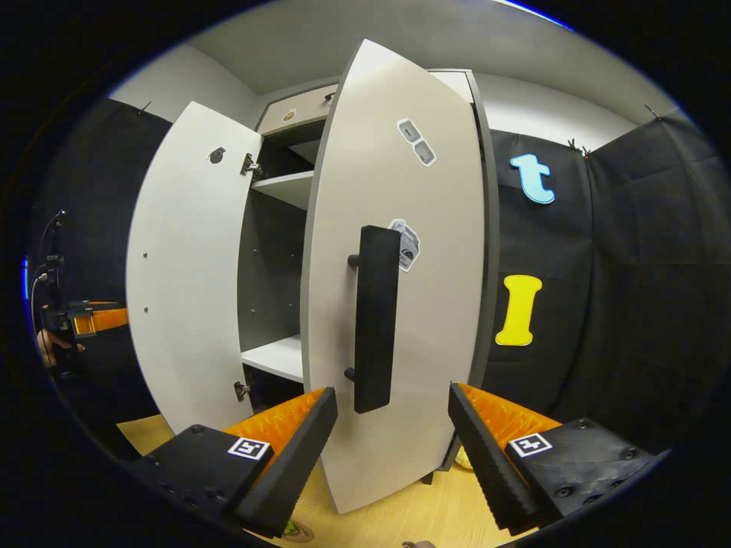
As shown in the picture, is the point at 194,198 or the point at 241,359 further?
the point at 241,359

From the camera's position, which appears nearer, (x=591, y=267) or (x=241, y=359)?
(x=241, y=359)

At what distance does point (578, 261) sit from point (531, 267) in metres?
0.24

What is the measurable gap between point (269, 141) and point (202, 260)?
1.271ft

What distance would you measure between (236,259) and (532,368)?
115.4cm

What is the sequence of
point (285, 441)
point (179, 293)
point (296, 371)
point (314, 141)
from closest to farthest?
point (285, 441) → point (179, 293) → point (296, 371) → point (314, 141)

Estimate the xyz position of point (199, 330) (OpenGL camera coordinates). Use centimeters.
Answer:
(-33.5, -12.4, -39.3)

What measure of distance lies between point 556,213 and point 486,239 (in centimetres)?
82.3

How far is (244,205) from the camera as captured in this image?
49.1 centimetres

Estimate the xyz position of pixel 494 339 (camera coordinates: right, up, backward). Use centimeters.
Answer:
(52.6, -30.8, -86.5)

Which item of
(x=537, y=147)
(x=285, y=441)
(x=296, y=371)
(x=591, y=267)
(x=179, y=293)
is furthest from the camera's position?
(x=537, y=147)

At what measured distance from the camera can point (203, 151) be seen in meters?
0.35

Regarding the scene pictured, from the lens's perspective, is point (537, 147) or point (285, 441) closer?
point (285, 441)

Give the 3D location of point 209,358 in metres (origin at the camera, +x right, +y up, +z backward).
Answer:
(-0.332, -0.194, -0.406)

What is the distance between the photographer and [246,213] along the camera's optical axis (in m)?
0.51

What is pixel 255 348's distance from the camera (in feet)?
1.78

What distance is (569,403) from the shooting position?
64.2 centimetres

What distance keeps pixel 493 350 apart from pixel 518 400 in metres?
0.33

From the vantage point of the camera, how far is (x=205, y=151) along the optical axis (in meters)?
0.35

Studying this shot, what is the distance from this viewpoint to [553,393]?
2.383 feet

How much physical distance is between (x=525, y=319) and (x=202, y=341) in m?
1.07

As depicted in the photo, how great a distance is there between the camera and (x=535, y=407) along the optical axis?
750mm

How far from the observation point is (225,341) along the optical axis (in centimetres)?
45.2
